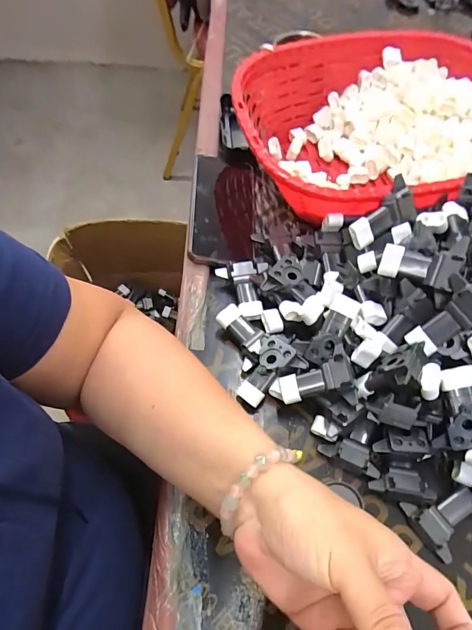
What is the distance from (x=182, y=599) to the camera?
0.879 ft

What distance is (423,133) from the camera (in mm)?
545

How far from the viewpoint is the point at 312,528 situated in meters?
0.176

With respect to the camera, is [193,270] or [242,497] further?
[193,270]

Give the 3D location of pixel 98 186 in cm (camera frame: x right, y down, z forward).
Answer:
(-52.0, -45.0, 160.3)

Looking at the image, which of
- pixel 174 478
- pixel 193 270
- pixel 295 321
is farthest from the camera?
pixel 193 270

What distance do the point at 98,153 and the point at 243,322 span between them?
147.2cm

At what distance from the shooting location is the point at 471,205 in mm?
381

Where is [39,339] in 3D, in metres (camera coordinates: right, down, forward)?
(-0.136, 0.023, 0.271)

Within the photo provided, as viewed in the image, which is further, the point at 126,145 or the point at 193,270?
the point at 126,145

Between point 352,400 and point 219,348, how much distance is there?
0.492ft

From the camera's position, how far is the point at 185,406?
0.886 feet

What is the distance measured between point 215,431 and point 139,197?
1480mm

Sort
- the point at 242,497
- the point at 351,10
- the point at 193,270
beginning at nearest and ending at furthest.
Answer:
the point at 242,497
the point at 193,270
the point at 351,10

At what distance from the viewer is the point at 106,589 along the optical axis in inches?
11.23

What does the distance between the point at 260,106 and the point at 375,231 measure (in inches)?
10.20

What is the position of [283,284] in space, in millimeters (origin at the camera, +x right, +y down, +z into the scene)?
(49, -22, 397)

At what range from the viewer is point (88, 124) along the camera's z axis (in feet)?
5.481

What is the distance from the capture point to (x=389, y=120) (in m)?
0.556

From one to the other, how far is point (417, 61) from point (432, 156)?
12.7cm

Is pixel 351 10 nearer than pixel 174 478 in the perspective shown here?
No

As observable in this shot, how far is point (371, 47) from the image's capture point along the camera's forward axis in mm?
551

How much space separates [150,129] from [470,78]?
1260 millimetres
